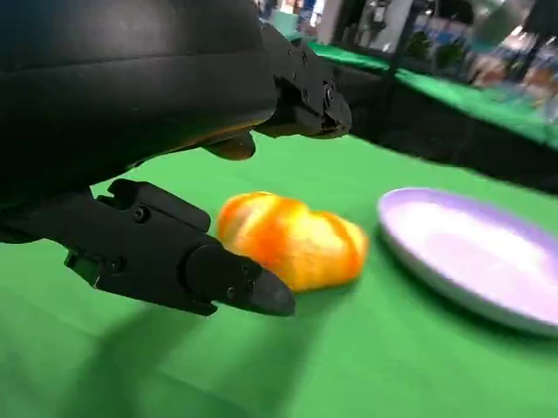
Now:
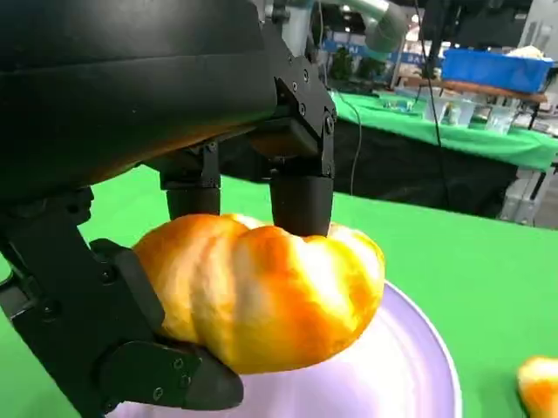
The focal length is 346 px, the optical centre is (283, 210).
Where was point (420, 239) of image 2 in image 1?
[542, 218]
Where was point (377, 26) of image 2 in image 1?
[489, 17]
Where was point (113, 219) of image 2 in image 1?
[308, 162]
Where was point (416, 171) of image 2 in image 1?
[515, 166]
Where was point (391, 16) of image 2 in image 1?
[508, 9]
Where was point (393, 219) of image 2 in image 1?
[515, 200]
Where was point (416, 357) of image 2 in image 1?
out of view
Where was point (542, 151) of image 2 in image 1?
out of view
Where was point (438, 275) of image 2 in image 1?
out of view
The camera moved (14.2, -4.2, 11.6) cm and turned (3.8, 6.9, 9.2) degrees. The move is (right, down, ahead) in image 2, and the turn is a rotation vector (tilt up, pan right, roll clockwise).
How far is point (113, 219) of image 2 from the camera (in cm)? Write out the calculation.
In image 1: (308, 162)
Lens distortion: small
With the camera's turn undone = (308, 162) rotated by (-3.8, -6.9, -9.2) degrees = (260, 185)
Disparity in x = 260 − 113 = 147 px
Pixels from centre = 260 − 283 = -23 px
Depth = (focal length × move right − pixels from centre × move ahead) ÷ disparity = (346 × 14.2 − (-23) × 11.6) ÷ 147 = (4913.2 − (-266.8)) ÷ 147 = 5180 ÷ 147 = 35.2 cm
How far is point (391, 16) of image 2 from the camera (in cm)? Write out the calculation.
In image 1: (508, 9)
Lens distortion: small
With the camera's turn undone = (508, 9) rotated by (-3.8, -6.9, -9.2) degrees = (417, 23)
Disparity in x = 417 − 391 = 26 px
Pixels from centre = 417 − 283 = 134 px
Depth = (focal length × move right − pixels from centre × move ahead) ÷ disparity = (346 × 14.2 − 134 × 11.6) ÷ 26 = (4913.2 − 1554.4) ÷ 26 = 3358.8 ÷ 26 = 129.2 cm
